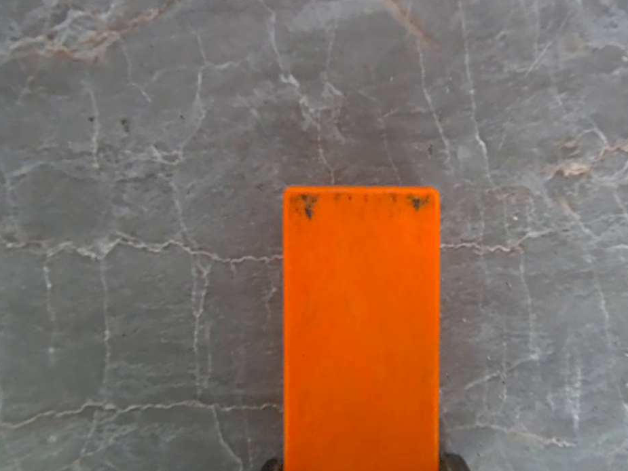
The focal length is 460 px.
The Euclidean distance from the spot at pixel x=320, y=9 to the flat orange wooden block near x=360, y=338 measures 6.0cm.
The Euclidean distance from the spot at pixel x=303, y=324 to the spot at pixel x=366, y=68 measures 4.9cm.
The Euclidean distance from the spot at pixel x=513, y=37 to the spot at pixel x=360, y=71 measures 3.1cm.
